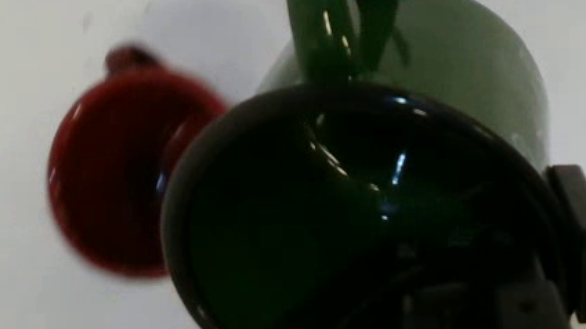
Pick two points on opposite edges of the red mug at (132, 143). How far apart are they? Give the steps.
Physical size ≈ 9.4 cm
Edge pixels: (89, 263), (161, 64)
Apparent size = √((161 - 89)² + (263 - 64)²) = 212 px
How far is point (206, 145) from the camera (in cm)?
15.5
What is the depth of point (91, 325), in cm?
46.4
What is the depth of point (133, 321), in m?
0.458
